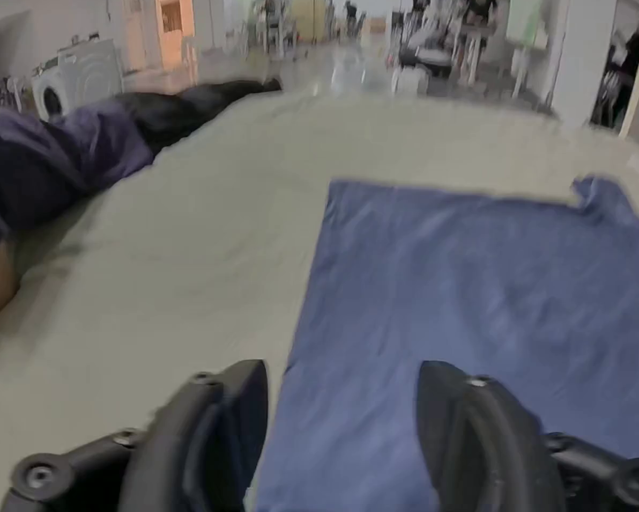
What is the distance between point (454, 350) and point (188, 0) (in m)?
7.843

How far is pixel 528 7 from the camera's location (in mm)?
2242

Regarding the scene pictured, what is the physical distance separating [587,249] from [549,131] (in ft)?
1.964

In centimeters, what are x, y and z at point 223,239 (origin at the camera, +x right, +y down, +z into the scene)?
(-12.3, -2.0, 38.0)

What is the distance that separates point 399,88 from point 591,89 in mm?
1964

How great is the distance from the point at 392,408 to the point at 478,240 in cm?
24.9

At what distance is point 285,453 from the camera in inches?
7.92

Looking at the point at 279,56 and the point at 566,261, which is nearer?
the point at 566,261

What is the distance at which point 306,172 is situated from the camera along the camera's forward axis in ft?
1.640

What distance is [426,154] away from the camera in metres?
0.543

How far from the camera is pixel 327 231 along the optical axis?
0.385 metres

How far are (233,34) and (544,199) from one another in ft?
23.204

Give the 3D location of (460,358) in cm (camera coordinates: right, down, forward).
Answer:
(12.6, 9.5, 25.0)

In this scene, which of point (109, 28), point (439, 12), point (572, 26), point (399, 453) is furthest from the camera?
point (109, 28)

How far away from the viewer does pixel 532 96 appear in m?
2.868

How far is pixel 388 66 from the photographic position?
3.786 m

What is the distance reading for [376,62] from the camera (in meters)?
4.078

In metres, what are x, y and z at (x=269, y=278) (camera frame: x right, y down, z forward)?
(-0.055, 0.025, 0.331)

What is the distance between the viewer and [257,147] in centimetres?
59.1

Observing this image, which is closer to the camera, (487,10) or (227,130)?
(227,130)

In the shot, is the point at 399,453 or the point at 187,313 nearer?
the point at 399,453

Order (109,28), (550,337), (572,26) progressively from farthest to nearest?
(109,28) → (572,26) → (550,337)

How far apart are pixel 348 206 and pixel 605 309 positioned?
0.375 m
